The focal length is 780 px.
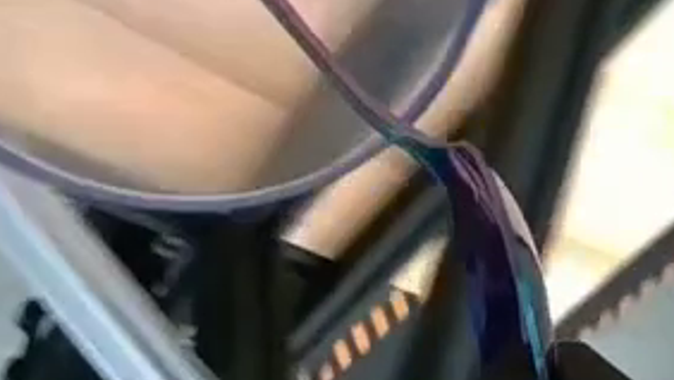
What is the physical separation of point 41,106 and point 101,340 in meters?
0.088

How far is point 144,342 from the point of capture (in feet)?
0.851

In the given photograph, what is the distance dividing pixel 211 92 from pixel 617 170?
6.93 inches

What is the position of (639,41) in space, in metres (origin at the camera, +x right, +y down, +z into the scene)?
(0.116, -0.057, 0.287)

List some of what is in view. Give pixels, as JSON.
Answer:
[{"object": "spoon", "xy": [347, 87]}]

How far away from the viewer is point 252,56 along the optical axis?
0.289 m

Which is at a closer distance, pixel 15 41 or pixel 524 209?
pixel 524 209

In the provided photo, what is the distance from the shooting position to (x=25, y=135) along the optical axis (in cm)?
30.0

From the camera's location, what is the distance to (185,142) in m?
0.307

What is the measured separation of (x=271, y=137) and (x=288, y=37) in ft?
0.137

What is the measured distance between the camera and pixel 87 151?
30.7cm

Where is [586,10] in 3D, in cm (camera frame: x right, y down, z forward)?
(6.1, -4.4, 18.6)

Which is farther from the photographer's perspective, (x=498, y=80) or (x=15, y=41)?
(x=15, y=41)

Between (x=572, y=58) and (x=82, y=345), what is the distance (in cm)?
18.0

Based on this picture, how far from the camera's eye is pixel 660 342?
1.903 m

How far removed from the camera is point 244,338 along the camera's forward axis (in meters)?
0.275

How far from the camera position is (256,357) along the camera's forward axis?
0.268 m
